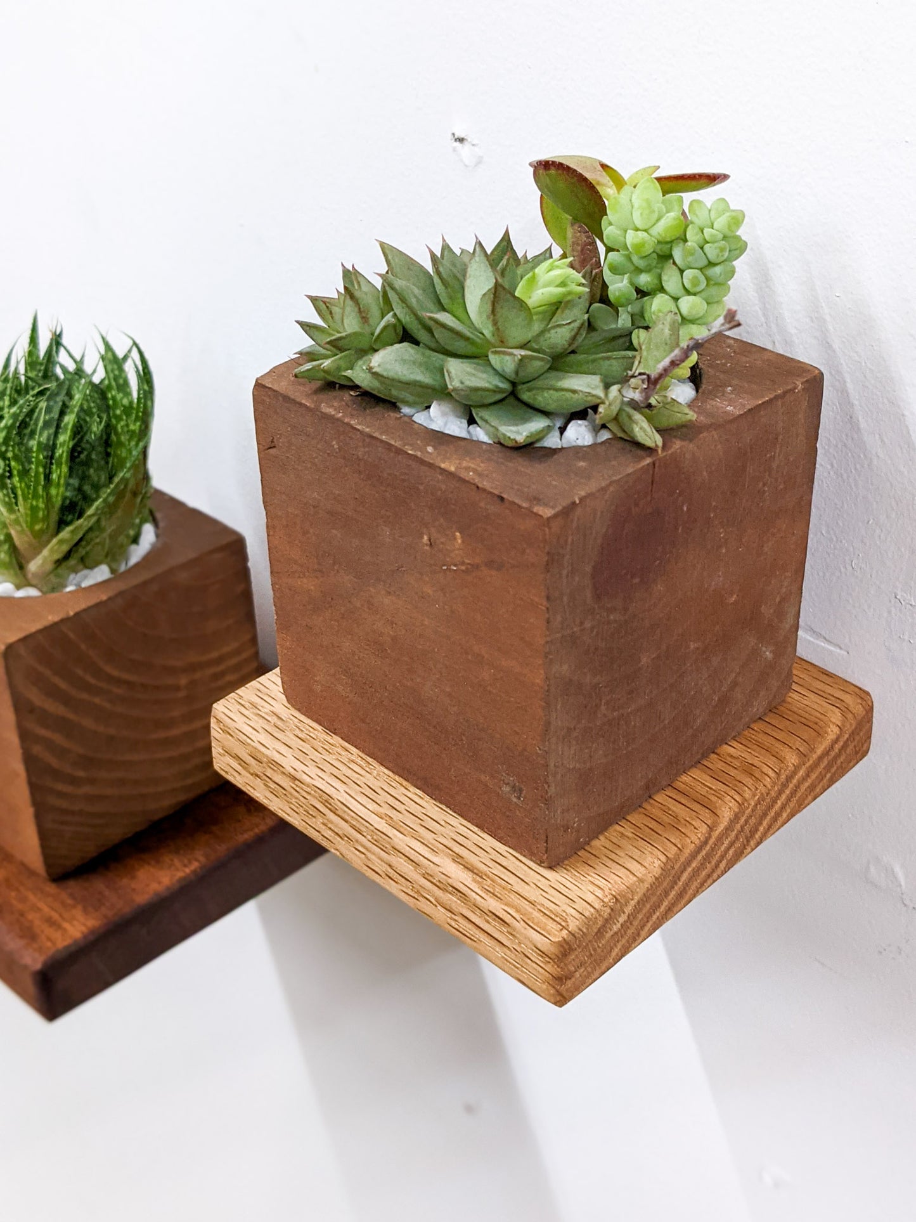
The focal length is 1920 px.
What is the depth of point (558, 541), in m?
0.393
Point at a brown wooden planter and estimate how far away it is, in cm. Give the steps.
Pixel: (542, 591)
Opposite edges: (279, 616), (801, 572)
Span in the image = √((801 − 279)² + (616 − 572)²) = 524 px
Real span ≈ 11.8 cm
Distance from the camera = focal length × real span ÷ span in the image = 1920 × 11.8 ÷ 524 = 43.2 cm
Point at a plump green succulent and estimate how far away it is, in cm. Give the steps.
Pixel: (491, 338)
Opposite edges: (320, 300), (631, 353)
Span in the image = √((631 − 320)² + (353 − 300)²) = 315 px
Real span ≈ 6.8 cm
Distance from the camera = focal length × real span ÷ span in the image = 1920 × 6.8 ÷ 315 = 41.4 cm
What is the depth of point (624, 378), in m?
0.416
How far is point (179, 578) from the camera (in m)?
0.599
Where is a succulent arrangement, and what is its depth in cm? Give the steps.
Pixel: (545, 312)
Opposite edges: (296, 374), (743, 250)
Span in the image = √((743 − 296)² + (374 − 250)²) = 464 px
Real span ≈ 10.1 cm
Distance from the camera = focal length × real span ÷ span in the image = 1920 × 10.1 ÷ 464 = 41.8 cm
